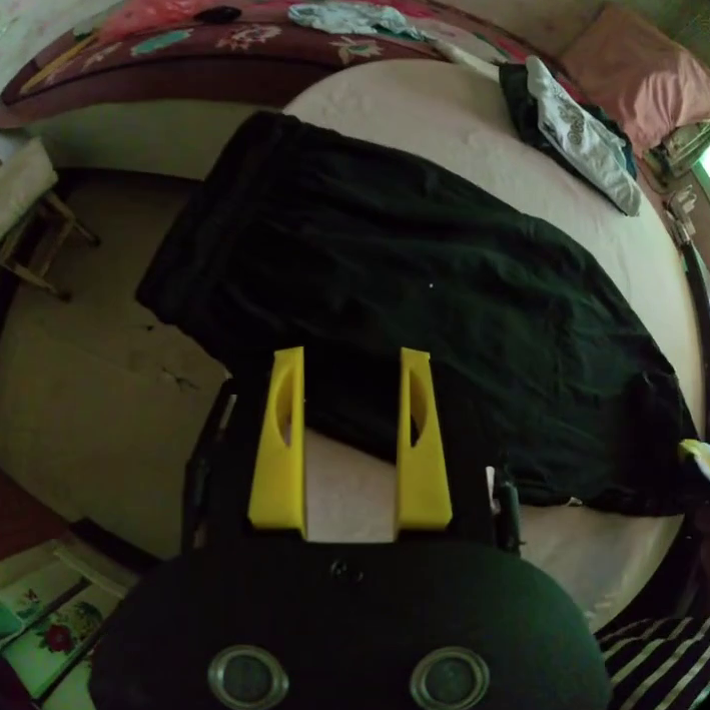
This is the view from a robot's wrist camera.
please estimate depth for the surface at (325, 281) 0.225 meters
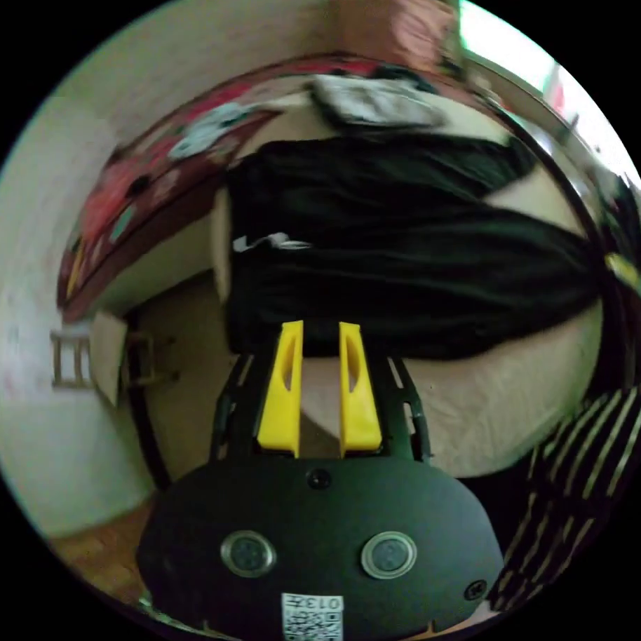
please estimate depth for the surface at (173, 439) 1.212 meters
